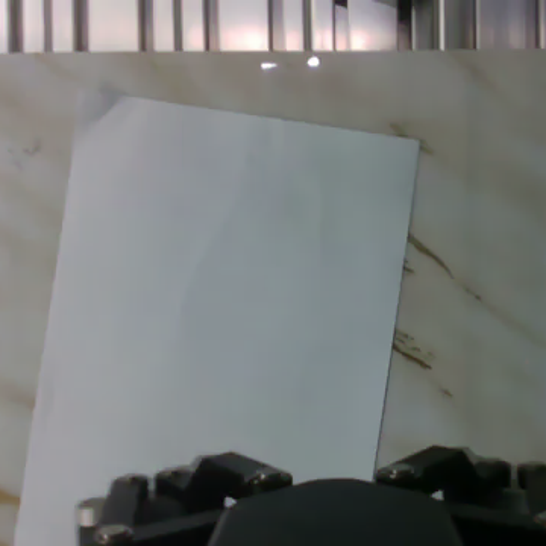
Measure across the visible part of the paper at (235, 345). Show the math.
Real size ≈ 20.8 cm
Opposite edges: (49, 317), (387, 368)
Apparent size = √((387 − 49)² + (368 − 317)²) = 342 px
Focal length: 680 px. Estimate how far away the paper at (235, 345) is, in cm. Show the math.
Distance from the camera = focal length × real size ÷ apparent size = 680 × 20.8 ÷ 342 = 41.4 cm
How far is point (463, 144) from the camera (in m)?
0.423
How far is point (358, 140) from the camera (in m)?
0.422
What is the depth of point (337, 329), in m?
0.421
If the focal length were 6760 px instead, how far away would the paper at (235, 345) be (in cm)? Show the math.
Distance from the camera = focal length × real size ÷ apparent size = 6760 × 20.8 ÷ 342 = 411.1 cm
